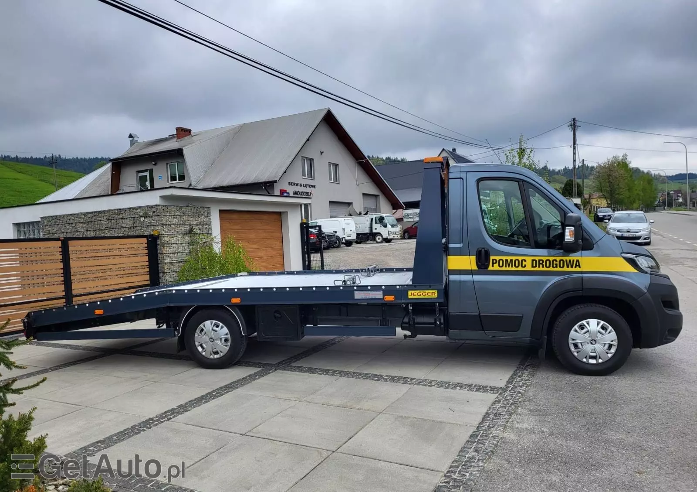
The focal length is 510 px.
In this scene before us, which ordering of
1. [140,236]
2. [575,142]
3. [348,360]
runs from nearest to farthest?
[348,360], [140,236], [575,142]

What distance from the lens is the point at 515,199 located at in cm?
605

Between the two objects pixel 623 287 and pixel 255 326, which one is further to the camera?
pixel 255 326

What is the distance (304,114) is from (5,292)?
2630cm

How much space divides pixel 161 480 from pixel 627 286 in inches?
199

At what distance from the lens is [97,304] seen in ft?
23.3

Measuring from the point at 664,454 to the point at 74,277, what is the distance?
10.7 metres

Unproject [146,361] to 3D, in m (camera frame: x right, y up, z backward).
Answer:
(-3.06, -1.74, -7.66)

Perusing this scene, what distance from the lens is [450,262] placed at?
6121 millimetres

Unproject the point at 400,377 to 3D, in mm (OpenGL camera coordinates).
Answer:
(644, -1625, -6262)

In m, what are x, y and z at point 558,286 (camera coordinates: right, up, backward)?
(2.40, -0.47, -5.78)

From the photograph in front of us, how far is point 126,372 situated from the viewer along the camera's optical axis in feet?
23.2

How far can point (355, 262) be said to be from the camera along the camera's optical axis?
21.8 meters

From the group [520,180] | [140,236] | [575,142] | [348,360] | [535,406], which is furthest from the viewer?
[575,142]

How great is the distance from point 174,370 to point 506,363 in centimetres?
449

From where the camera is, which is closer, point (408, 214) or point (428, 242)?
point (428, 242)

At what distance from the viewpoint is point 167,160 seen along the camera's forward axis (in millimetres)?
33031

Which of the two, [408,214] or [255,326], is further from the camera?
[408,214]

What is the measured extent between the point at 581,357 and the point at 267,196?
12.3 meters

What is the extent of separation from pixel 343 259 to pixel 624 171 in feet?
205

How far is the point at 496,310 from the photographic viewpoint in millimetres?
5992

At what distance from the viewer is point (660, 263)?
17.0 metres

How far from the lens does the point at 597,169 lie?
7212cm
